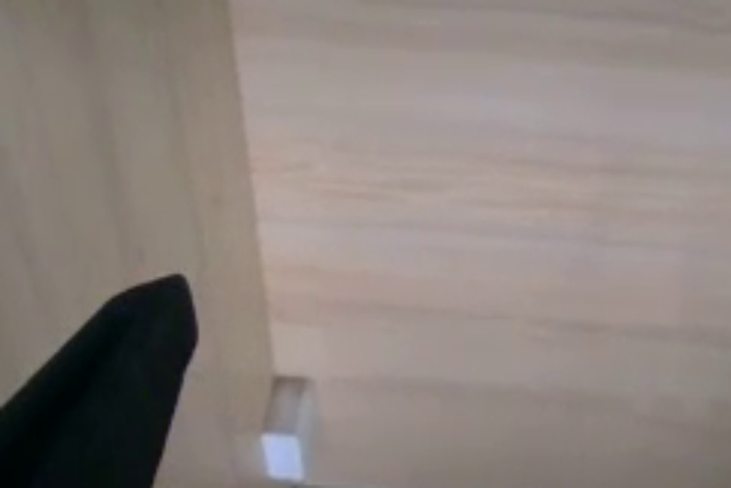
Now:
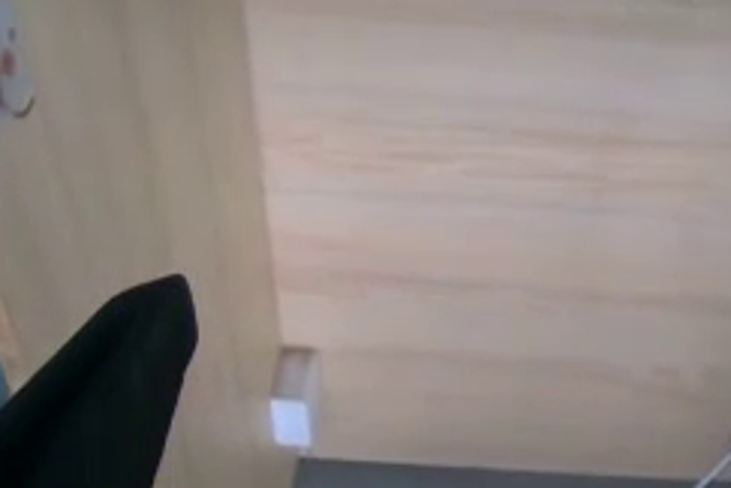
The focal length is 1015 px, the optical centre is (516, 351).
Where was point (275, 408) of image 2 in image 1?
[266, 440]
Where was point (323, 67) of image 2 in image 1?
[317, 93]
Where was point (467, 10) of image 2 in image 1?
[470, 35]
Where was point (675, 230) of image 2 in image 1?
[686, 262]
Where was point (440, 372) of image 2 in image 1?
[440, 403]
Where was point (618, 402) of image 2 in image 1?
[624, 434]
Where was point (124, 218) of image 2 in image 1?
[96, 275]
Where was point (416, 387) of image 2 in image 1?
[415, 418]
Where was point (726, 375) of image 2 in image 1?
out of view
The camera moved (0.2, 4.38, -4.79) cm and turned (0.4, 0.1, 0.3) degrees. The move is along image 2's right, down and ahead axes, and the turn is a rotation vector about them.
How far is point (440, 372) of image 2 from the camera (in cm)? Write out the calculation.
Same point in image 1: (440, 403)
Lens distortion: small
Without the rotation = (440, 403) rotated by (-0.4, -0.1, -0.3) degrees = (438, 411)
Parallax in y = 411 - 372 = 39 px
Pixels from centre = 411 - 351 = 60 px
Depth = (focal length * move down - pixels from centre * move ahead) / parallax = (1015 * 4.38 - 60 * (-4.79)) / 39 = (4445.7 - (-287.4)) / 39 = 4733.1 / 39 = 121.4 cm
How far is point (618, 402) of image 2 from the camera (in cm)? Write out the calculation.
Same point in image 1: (624, 434)
Lens distortion: small
Without the rotation = (624, 434) rotated by (-0.4, -0.1, -0.3) degrees = (623, 441)
Parallax in y = 441 - 402 = 39 px
Pixels from centre = 441 - 351 = 90 px
Depth = (focal length * move down - pixels from centre * move ahead) / parallax = (1015 * 4.38 - 90 * (-4.79)) / 39 = (4445.7 - (-431.1)) / 39 = 4876.8 / 39 = 125.0 cm
